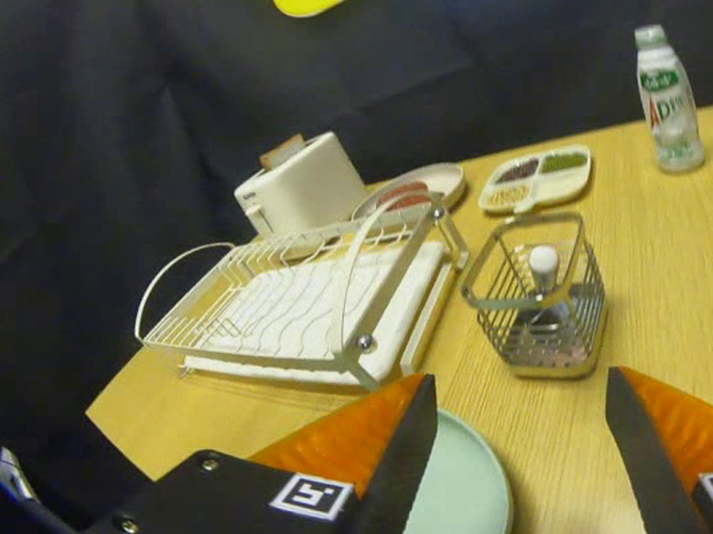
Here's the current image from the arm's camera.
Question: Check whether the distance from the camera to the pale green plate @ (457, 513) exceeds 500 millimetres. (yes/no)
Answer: no

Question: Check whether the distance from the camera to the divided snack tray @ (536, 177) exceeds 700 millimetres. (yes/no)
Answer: no

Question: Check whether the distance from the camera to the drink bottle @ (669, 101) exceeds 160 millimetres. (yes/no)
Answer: yes

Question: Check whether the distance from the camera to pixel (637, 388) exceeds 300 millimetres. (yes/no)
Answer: no

